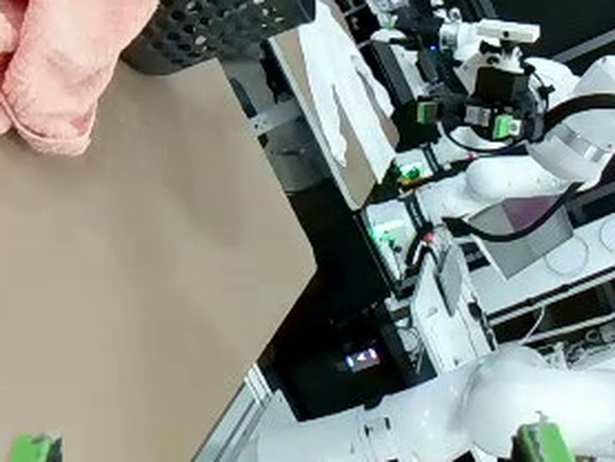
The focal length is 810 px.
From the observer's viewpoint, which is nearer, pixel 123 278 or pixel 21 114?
pixel 21 114

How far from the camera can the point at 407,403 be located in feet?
3.296

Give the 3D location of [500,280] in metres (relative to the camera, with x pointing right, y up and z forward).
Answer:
(0.808, -0.209, 3.300)

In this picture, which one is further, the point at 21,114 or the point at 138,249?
the point at 138,249

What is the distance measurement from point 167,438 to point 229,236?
0.329 m

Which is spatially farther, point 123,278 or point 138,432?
point 123,278

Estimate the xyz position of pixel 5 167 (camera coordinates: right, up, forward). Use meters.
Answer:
(-0.229, 0.048, 0.581)

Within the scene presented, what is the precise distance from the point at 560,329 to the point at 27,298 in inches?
181.31

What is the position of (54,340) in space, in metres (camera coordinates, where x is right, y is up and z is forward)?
(-0.182, -0.079, 0.558)

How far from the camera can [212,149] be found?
0.980 m

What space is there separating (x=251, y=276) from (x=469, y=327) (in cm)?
183.0

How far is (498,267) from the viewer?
11.107ft

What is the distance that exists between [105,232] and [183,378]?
0.147 meters

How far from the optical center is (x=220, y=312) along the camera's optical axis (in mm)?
829

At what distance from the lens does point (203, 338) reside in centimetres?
76.5

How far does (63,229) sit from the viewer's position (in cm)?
62.3

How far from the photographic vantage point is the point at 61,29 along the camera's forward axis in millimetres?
568

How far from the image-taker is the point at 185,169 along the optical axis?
882 mm

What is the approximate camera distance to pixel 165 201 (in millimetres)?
807

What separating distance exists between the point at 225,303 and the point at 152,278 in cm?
13.8

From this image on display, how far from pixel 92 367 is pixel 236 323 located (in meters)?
0.275
